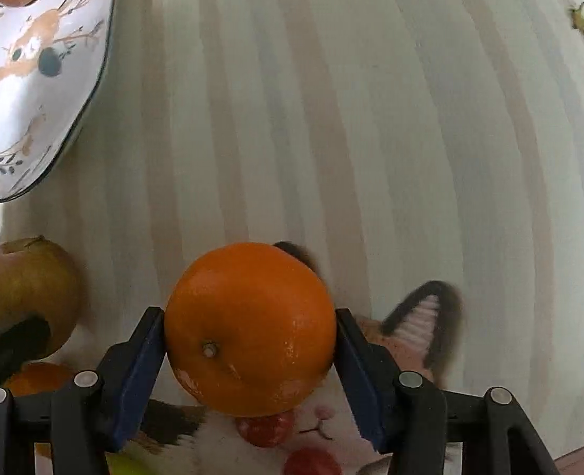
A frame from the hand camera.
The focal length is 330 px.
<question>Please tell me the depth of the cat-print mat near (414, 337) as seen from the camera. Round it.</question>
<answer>Roughly 12 centimetres</answer>
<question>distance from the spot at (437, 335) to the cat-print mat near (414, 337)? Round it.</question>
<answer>Roughly 1 centimetre</answer>
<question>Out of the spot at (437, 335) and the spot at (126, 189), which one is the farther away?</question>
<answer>The spot at (126, 189)</answer>
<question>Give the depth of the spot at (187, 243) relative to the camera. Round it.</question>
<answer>Roughly 14 centimetres</answer>
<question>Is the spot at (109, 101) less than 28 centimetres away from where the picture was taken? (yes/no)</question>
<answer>Yes</answer>
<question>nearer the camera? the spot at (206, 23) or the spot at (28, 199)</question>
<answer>The spot at (206, 23)</answer>
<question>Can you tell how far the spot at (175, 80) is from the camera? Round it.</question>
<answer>Roughly 14 centimetres</answer>
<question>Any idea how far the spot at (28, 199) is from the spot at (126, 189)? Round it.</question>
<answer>Roughly 9 centimetres</answer>
